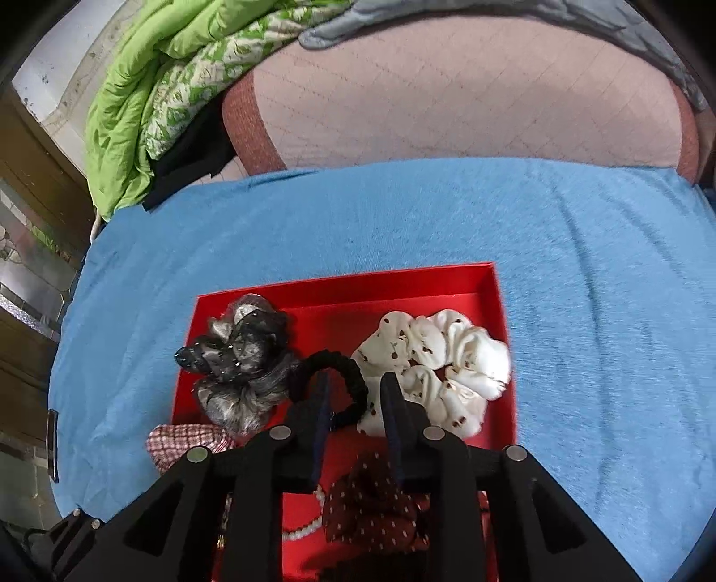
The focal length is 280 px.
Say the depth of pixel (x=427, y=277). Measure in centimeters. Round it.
17
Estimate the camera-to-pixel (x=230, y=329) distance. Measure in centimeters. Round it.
18
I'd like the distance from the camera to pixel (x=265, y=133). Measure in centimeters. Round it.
30
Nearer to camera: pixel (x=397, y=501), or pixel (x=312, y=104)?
pixel (x=397, y=501)
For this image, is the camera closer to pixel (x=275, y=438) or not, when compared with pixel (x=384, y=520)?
yes
